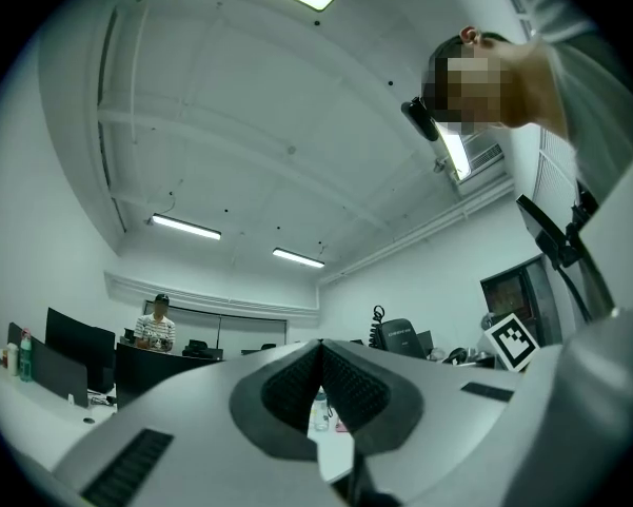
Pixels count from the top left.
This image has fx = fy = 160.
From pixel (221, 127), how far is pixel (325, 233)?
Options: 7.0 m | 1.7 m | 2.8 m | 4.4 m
2.8 m
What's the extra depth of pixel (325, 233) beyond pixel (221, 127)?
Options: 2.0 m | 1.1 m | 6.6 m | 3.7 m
2.0 m
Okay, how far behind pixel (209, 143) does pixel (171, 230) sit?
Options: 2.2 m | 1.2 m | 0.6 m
1.2 m
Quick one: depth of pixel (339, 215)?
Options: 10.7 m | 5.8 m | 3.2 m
3.2 m
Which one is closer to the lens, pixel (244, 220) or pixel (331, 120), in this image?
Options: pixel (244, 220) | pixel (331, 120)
pixel (331, 120)
